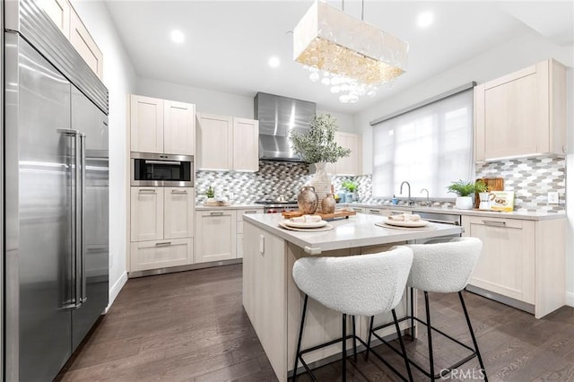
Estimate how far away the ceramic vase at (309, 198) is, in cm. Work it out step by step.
Endpoints: (307, 185), (307, 214)
True span ≈ 22.2 cm
Apparent span = 214 − 185 = 29 px
Focal length ≈ 230 px
Distance from the camera = focal length × true span ÷ apparent span = 230 × 22.2 ÷ 29 = 176.1 cm
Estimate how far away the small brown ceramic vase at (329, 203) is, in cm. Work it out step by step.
Endpoints: (328, 193), (328, 214)
True span ≈ 16.4 cm
Apparent span = 214 − 193 = 21 px
Distance from the camera = focal length × true span ÷ apparent span = 230 × 16.4 ÷ 21 = 179.6 cm
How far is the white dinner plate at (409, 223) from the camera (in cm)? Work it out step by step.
Endpoints: (383, 223), (429, 223)
True span ≈ 28.5 cm
Apparent span = 429 − 383 = 46 px
Distance from the camera = focal length × true span ÷ apparent span = 230 × 28.5 ÷ 46 = 142.5 cm
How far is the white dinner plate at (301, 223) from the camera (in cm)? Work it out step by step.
Endpoints: (282, 222), (327, 224)
True span ≈ 25.8 cm
Apparent span = √((327 − 282)² + (224 − 222)²) = 45 px
Distance from the camera = focal length × true span ÷ apparent span = 230 × 25.8 ÷ 45 = 131.9 cm
